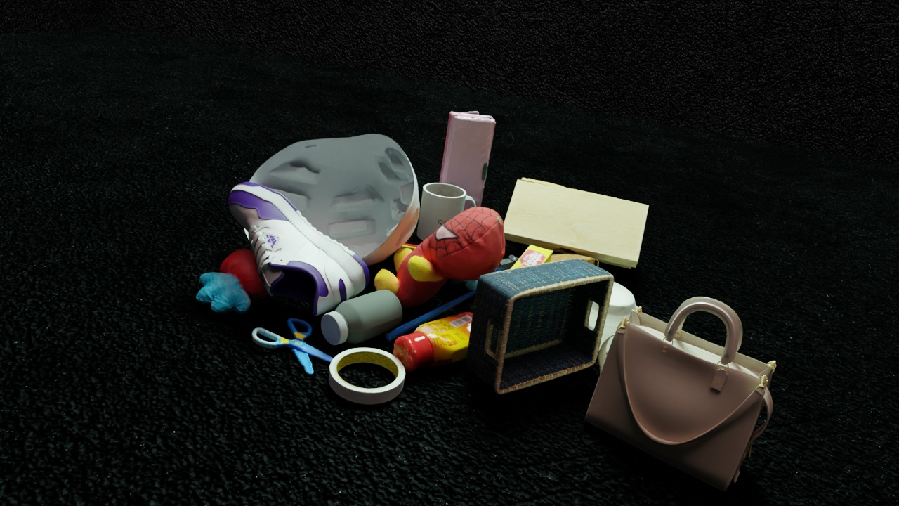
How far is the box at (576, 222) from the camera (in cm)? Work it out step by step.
Endpoints: (507, 207), (642, 238)
True size ≈ 26.2 cm
Size in pixels = sqrt((642 - 507)^2 + (238 - 207)^2) = 139 px
Focal length ≈ 640 px
Depth = focal length * true size / size in pixels = 640 * 26.2 / 139 = 120.6 cm
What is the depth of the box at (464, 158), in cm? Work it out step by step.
Endpoints: (491, 116), (477, 205)
True size ≈ 18.2 cm
Size in pixels = sqrt((491 - 477)^2 + (205 - 116)^2) = 90 px
Depth = focal length * true size / size in pixels = 640 * 18.2 / 90 = 129.4 cm
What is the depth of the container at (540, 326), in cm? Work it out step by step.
Endpoints: (471, 320), (606, 320)
True size ≈ 17.9 cm
Size in pixels = 606 - 471 = 135 px
Depth = focal length * true size / size in pixels = 640 * 17.9 / 135 = 84.9 cm
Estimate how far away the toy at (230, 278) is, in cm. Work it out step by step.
Endpoints: (196, 299), (254, 256)
True size ≈ 10.4 cm
Size in pixels = sqrt((254 - 196)^2 + (299 - 256)^2) = 72 px
Depth = focal length * true size / size in pixels = 640 * 10.4 / 72 = 92.4 cm
